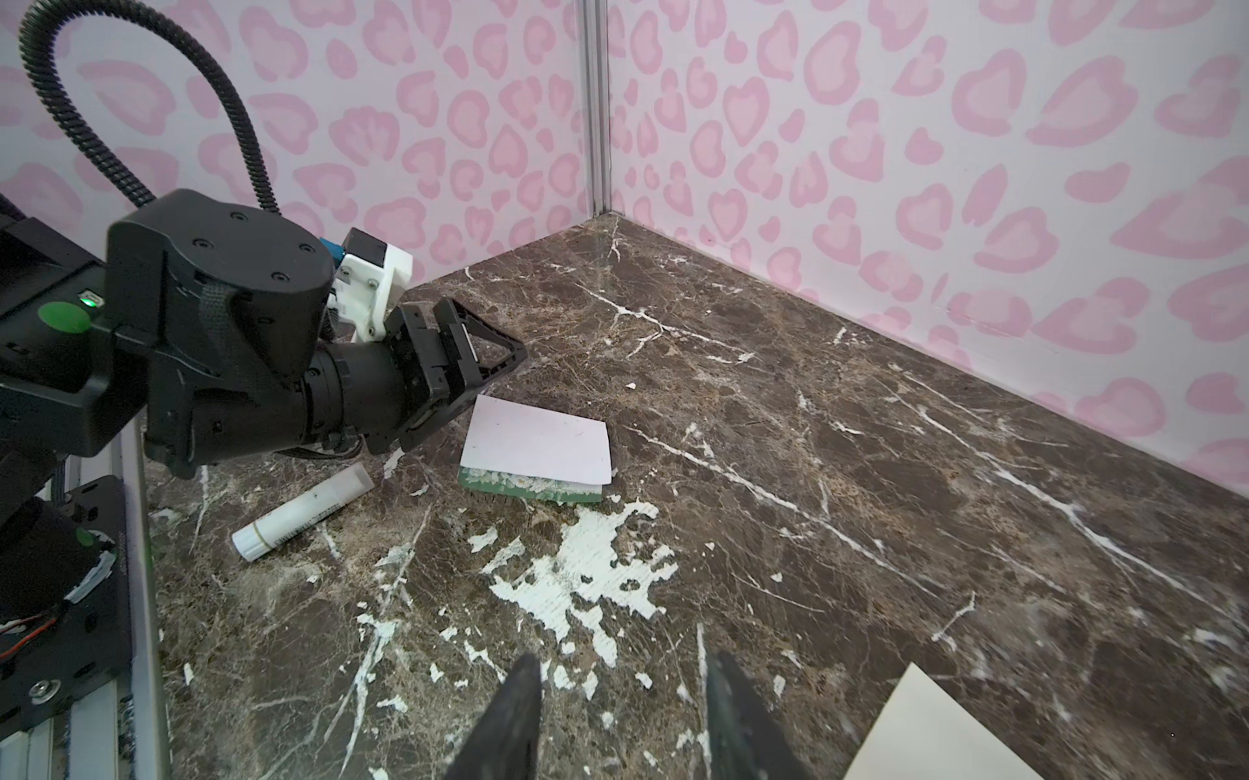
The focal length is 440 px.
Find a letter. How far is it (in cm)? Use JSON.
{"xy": [537, 442], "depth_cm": 38.8}
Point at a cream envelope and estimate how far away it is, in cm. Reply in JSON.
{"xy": [939, 730], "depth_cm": 25.8}
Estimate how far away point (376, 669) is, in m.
0.288
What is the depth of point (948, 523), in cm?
35.7
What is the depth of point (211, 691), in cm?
28.1
